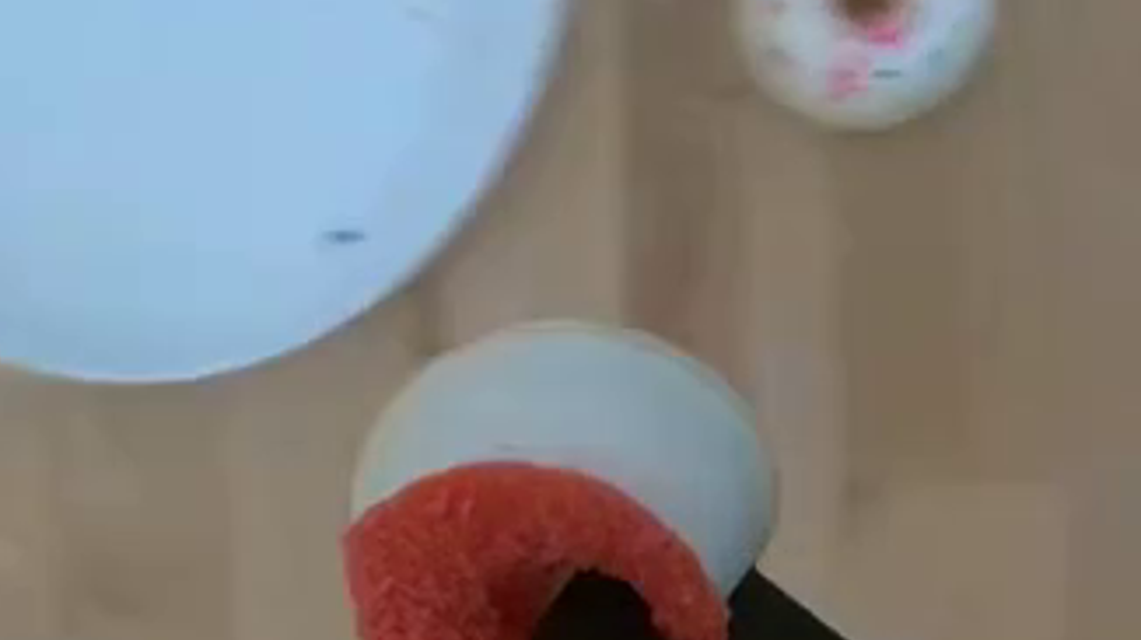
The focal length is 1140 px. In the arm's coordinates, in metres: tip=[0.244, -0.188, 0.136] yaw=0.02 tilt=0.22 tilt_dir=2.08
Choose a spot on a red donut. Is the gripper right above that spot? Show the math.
Red donut: pixel (502, 582)
Spot straight below the gripper: (658, 366)
Offset right in the image: about -0.012 m
Offset up in the image: about 0.004 m
Image right, in the arm's axes = (cos(yaw), sin(yaw)) = (cos(0.02), sin(0.02)) = (1.000, 0.020)
Image up, in the arm's axes = (-sin(yaw), cos(yaw)) = (-0.020, 1.000)
Move = offset right * image right + offset up * image up = -0.012 * (1.000, 0.020) + 0.004 * (-0.020, 1.000) = (-0.012, 0.004) m
New position = tip + move = (0.244, -0.188) + (-0.012, 0.004) = (0.232, -0.184) m
Distance to move = sqrt((-0.012)^2 + 0.004^2) = 0.013 m
Lined up (within 0.02 m)? 0.013 < 0.02, so yes
